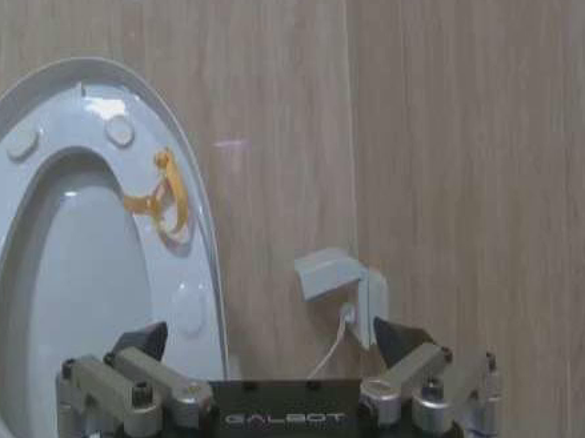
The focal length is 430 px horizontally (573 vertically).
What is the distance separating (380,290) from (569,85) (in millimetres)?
440

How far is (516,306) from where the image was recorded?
0.451 m

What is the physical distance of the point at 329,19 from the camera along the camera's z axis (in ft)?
2.870

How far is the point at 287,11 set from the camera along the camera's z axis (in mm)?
858

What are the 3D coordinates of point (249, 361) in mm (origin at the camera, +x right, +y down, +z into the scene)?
(-89, 215, 884)

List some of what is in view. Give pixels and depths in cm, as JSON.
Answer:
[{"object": "lid", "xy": [79, 276], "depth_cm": 55.8}]

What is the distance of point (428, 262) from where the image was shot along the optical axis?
61.8 centimetres

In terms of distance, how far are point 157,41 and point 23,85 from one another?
0.302 meters

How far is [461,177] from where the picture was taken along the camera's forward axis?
1.737 feet

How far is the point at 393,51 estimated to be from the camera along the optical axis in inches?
26.90

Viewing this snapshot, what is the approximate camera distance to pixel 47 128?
54.3cm

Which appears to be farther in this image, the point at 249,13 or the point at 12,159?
the point at 249,13

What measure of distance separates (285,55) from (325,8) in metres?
0.107

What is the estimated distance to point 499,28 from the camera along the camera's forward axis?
0.451 meters

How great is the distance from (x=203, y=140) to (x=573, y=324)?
64.3cm

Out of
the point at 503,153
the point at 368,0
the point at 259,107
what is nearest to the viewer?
the point at 503,153

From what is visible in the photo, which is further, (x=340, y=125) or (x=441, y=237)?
(x=340, y=125)

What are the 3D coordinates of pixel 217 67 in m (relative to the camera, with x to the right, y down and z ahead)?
(-0.149, -0.225, 0.840)
